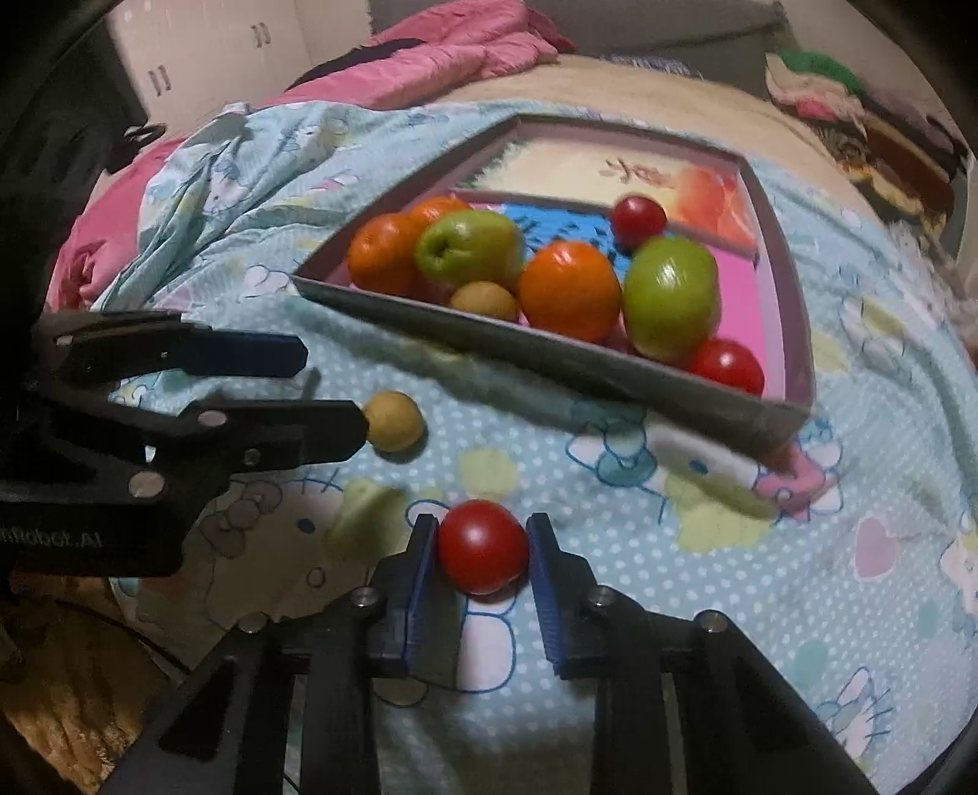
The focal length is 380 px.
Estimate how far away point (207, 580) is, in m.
0.116
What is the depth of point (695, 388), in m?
0.099
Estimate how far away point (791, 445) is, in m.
0.112
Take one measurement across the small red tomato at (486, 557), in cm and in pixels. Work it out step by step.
Physical span ≈ 3.1 cm
Endpoints: (463, 502), (501, 591)
Span in pixels = √((501 - 463)² + (591 - 502)²) = 97 px
